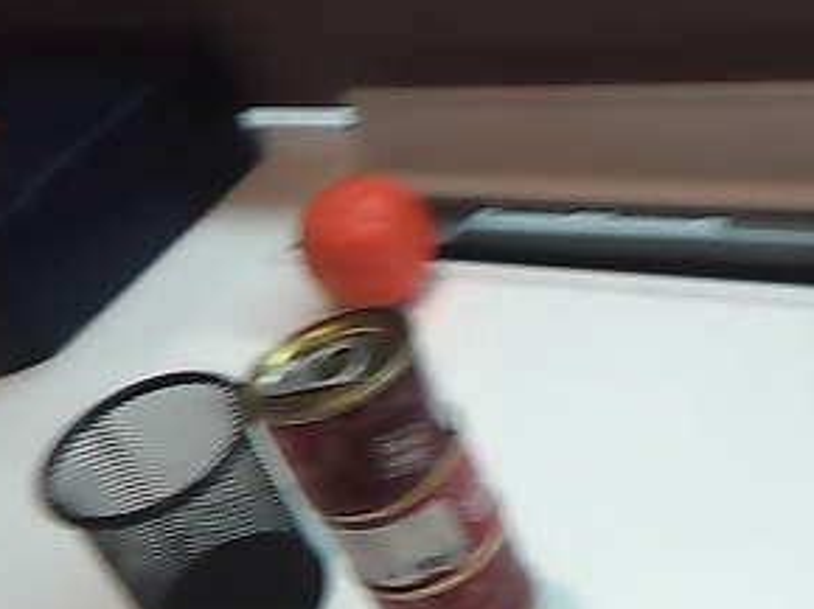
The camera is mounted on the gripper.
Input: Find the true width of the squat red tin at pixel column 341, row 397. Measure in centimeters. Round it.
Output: About 4 centimeters across.
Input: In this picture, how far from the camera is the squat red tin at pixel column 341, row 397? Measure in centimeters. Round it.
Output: Roughly 35 centimeters.
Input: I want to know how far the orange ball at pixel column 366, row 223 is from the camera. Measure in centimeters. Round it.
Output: 67 centimeters.
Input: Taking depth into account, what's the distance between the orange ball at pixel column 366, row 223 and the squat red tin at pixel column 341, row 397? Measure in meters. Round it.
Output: About 0.33 meters, straight-line.
